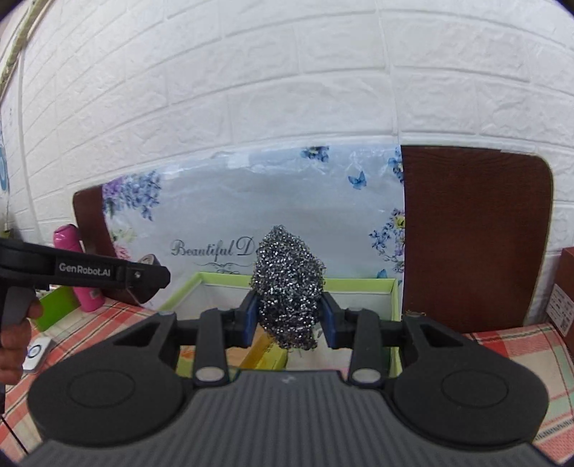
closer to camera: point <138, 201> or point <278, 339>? point <278, 339>
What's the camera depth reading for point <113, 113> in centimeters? 36.0 centimeters
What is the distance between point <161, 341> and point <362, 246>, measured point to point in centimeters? 25.9 centimeters
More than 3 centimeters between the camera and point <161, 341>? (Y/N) Y
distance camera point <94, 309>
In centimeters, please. 46.1 centimeters
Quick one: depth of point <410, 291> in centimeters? 29.9 centimeters
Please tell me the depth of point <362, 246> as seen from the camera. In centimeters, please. 29.5 centimeters
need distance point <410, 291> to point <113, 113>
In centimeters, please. 54.0 centimeters
